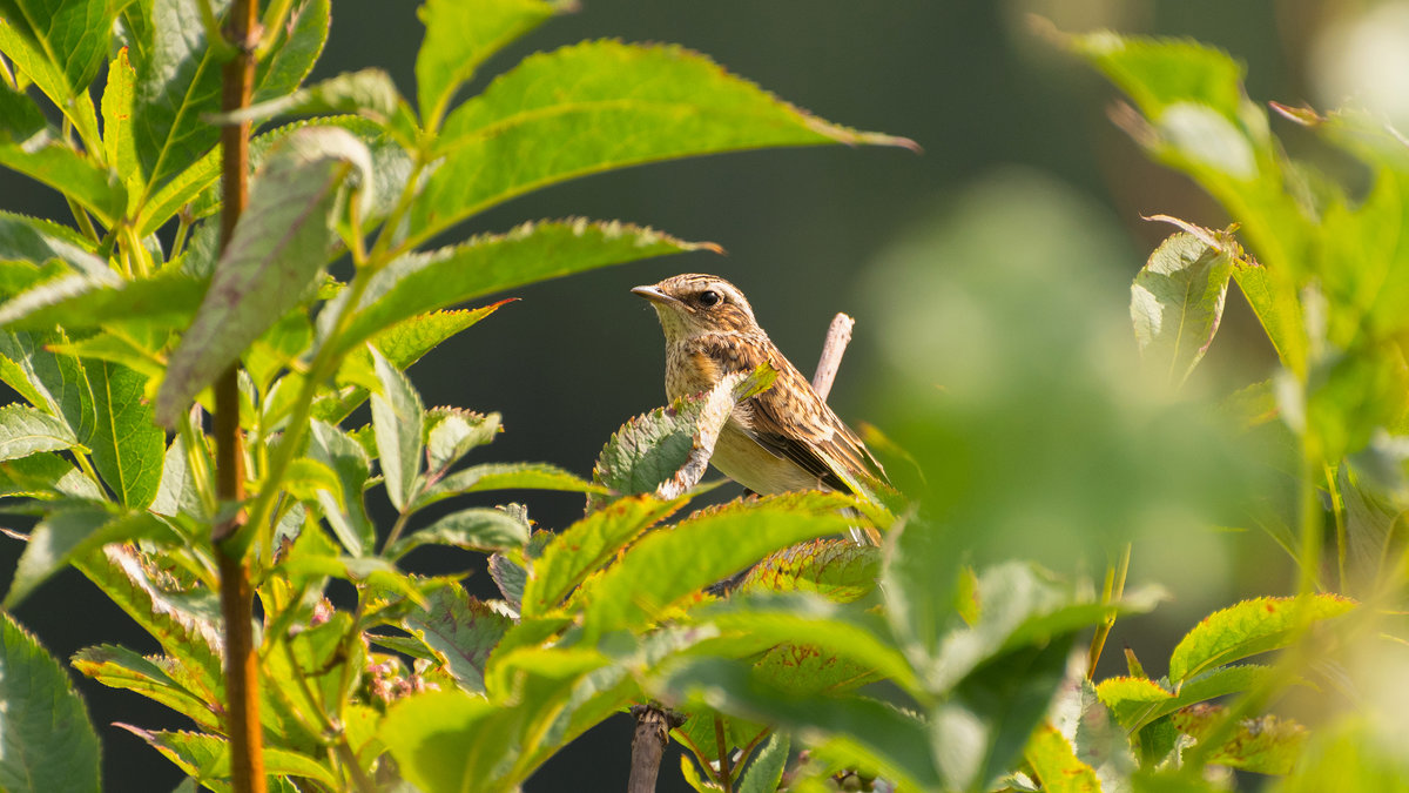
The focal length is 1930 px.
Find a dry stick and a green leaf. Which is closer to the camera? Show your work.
Dry stick: at (831, 355), depth ≈ 76.5 cm
Green leaf: at (600, 126), depth ≈ 51.0 cm
Comparison: 51.0 < 76.5
Closer to the camera: green leaf
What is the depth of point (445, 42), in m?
0.506
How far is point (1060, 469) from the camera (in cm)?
47.2
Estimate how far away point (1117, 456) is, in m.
0.471
